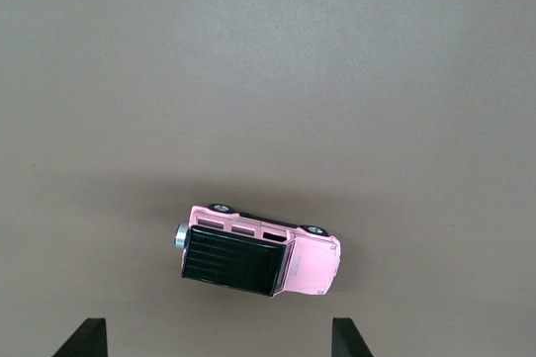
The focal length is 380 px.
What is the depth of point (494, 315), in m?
0.332
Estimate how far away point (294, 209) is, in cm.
32.0
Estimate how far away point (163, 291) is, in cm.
33.8
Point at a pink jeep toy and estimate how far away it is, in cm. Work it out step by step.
Pixel: (237, 250)
Endpoints: (176, 234), (337, 270)
Size in the image = sqrt((337 - 176)^2 + (270 - 234)^2) = 165 px
True size ≈ 12.8 cm
Distance from the camera = focal length * true size / size in the image = 380 * 12.8 / 165 = 29.5 cm
